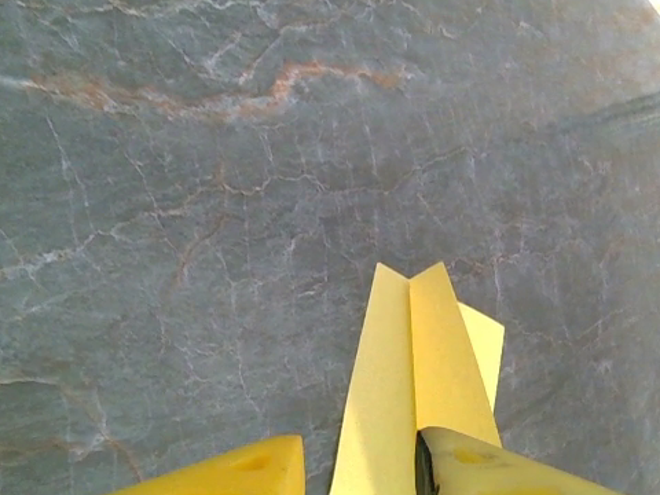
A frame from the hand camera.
depth check: the surface at (454, 167) vs the surface at (600, 44), which is farther
the surface at (600, 44)
depth check: the surface at (622, 446) vs the surface at (290, 125), which is farther
the surface at (622, 446)
depth check: the surface at (519, 198) vs the surface at (220, 323), which is farther
the surface at (519, 198)
Based on this photo, what's the distance between the surface at (622, 446) and the surface at (290, 125)?
13.7in
distance camera the surface at (85, 494)
5.9in
